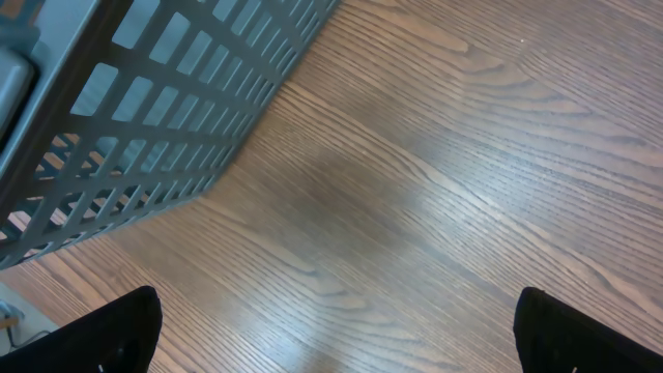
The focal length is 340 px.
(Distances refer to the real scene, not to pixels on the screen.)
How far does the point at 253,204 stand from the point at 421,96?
0.709ft

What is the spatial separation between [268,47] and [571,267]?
13.76 inches

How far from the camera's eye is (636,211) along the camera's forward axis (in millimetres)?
317

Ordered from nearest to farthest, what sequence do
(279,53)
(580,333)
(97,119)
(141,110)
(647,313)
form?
(580,333)
(97,119)
(141,110)
(279,53)
(647,313)

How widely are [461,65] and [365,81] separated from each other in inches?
3.86

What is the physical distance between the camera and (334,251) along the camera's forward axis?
1.206 feet

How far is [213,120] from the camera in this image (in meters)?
0.267

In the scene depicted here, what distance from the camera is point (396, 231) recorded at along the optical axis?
35.6 cm

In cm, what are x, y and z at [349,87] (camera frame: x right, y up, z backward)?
(1.8, 10.7, -35.9)

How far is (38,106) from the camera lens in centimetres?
12.6

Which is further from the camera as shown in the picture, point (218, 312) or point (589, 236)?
point (218, 312)

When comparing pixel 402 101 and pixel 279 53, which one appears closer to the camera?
pixel 279 53

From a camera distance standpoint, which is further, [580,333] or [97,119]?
[97,119]

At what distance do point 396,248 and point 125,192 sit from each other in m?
0.252

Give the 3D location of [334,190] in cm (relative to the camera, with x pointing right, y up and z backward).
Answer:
(0.1, -0.2, -36.5)

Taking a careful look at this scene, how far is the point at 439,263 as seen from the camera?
34.9 cm

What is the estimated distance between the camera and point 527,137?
331mm

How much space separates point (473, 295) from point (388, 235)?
106mm

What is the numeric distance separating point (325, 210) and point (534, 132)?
0.224 meters

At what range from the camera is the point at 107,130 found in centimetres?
16.8

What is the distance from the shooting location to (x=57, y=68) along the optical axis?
4.88 inches

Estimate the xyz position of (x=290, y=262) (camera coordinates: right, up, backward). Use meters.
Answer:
(-0.047, -0.084, -0.377)

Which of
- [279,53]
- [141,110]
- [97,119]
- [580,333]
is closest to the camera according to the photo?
[580,333]
